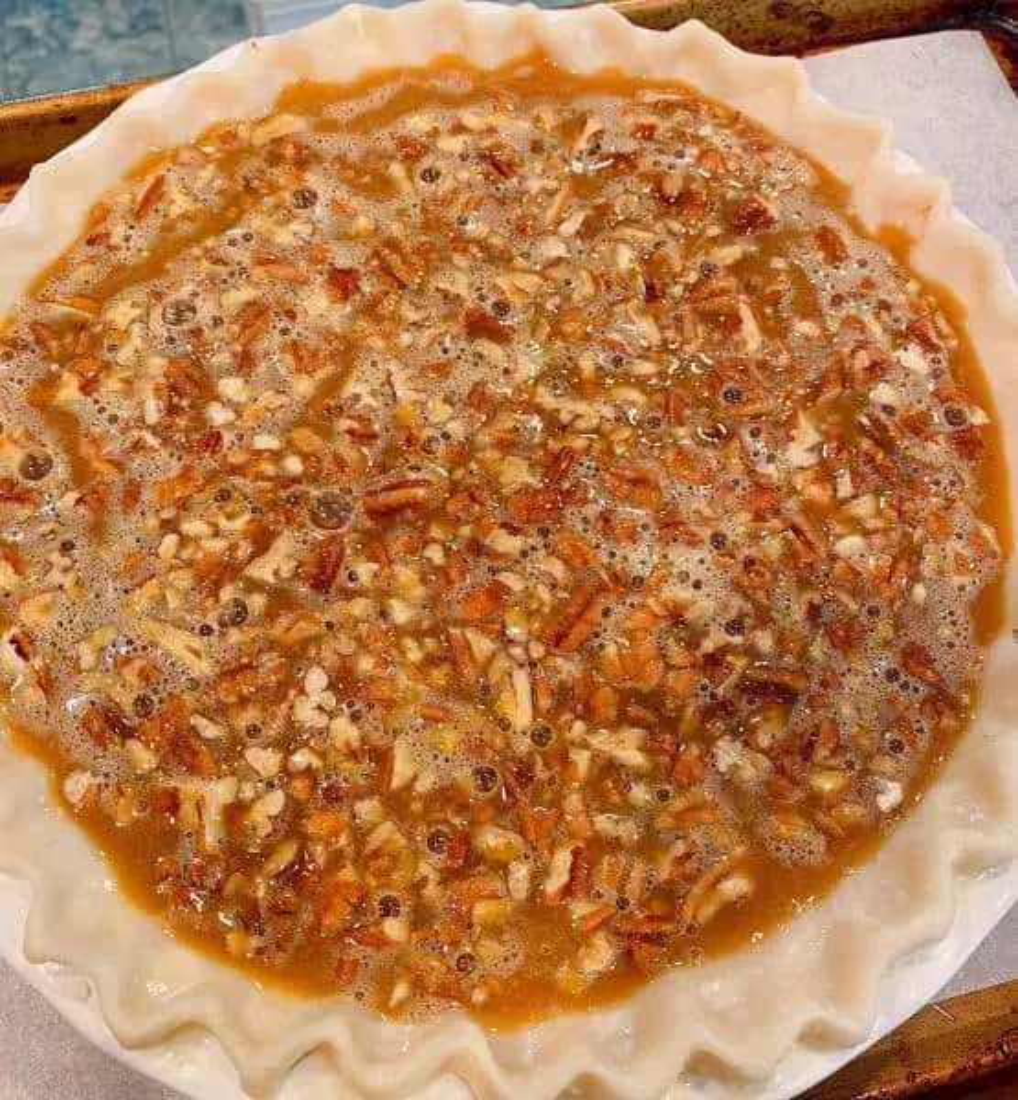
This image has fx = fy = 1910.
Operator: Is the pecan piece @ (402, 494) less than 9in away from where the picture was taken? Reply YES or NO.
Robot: NO
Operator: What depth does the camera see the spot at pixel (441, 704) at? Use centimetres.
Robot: Estimated at 42.1cm.
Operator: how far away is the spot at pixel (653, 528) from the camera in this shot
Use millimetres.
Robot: Looks like 443mm.
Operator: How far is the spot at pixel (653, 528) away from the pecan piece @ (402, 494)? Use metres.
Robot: Roughly 0.059m in a straight line.
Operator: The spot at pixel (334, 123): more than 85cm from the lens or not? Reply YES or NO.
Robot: NO
